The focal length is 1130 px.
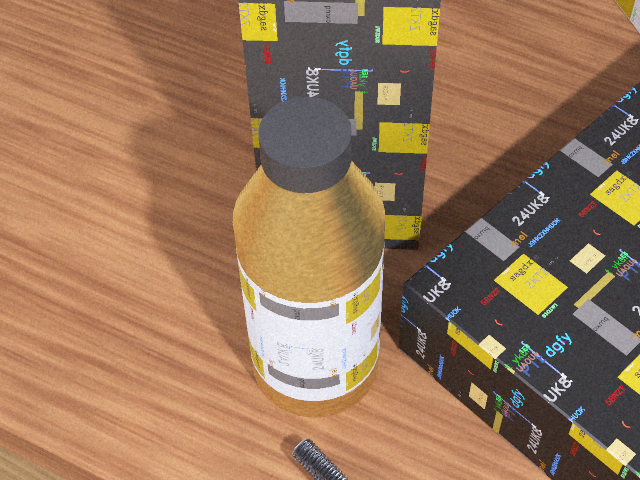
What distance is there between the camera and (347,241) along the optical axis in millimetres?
383

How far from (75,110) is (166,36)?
0.066 metres

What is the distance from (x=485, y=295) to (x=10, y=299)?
21.3cm

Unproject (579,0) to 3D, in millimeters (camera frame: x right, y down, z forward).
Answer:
(140, -129, 611)

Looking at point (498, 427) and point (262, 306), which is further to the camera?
point (498, 427)

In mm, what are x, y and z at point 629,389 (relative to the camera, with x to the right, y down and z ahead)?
(114, 55, 416)

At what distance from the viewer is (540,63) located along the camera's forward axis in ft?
1.917

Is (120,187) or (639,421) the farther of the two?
(120,187)

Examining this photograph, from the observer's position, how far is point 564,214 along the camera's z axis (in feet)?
1.519

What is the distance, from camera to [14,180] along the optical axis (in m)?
0.546

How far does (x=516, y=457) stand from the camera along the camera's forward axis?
1.504 feet

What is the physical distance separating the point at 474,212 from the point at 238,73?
14.6 cm

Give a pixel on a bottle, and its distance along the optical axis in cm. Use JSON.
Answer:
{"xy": [311, 262], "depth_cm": 38.2}

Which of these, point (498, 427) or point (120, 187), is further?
point (120, 187)

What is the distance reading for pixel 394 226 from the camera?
0.504m

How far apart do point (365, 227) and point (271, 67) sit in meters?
0.079

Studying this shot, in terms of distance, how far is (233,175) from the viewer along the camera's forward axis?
546 mm

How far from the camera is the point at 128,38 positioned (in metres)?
0.601
